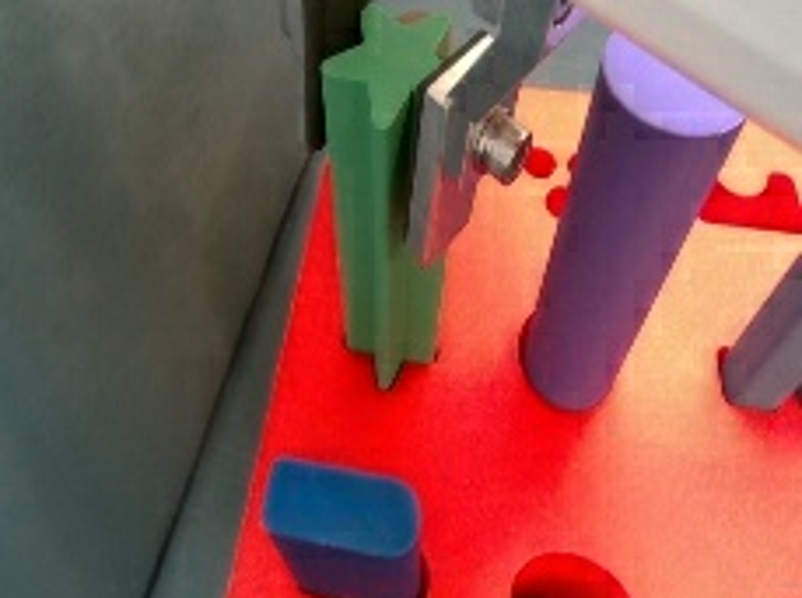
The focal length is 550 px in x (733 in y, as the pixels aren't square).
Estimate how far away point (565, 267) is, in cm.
16.7
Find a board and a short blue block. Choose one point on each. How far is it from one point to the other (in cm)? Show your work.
Board: at (467, 480), depth ≈ 18.8 cm
Short blue block: at (355, 529), depth ≈ 14.1 cm
Offset across the image ≈ 4.0 cm
Depth offset = 18.8 - 14.1 = 4.7 cm
Straight-line distance = √(offset across the image² + depth offset²) = √(4.0² + 4.7²) = 6.2 cm
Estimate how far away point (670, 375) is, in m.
0.201
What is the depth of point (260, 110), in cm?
30.7
